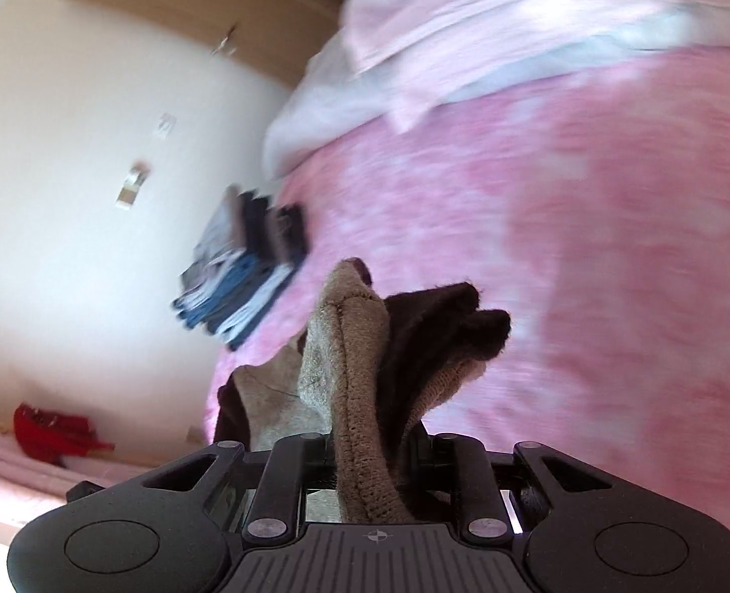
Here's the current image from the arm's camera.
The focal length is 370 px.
| distance pixel (381, 248) to the sweater at (358, 364) (mm) | 519 |
| distance pixel (209, 86) to pixel (133, 302) (mm) | 1197 |
| distance pixel (418, 301) to pixel (676, 140) (mm) | 379 |
| distance pixel (631, 182) to pixel (129, 226) (mm) | 1873 |
| pixel (133, 302) behind the sweater at (358, 364) (depth) (mm) | 1465 |
